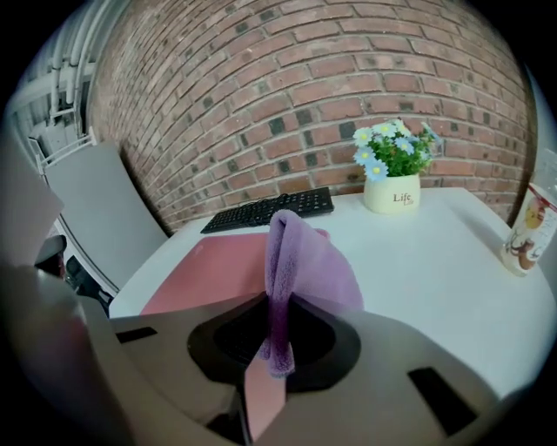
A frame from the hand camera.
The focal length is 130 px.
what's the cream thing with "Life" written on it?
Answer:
It's a flower pot.
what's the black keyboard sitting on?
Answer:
the white table
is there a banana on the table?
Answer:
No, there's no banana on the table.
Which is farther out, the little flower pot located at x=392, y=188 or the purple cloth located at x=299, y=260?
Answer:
the little flower pot
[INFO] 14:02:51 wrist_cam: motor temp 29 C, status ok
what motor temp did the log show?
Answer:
29 C
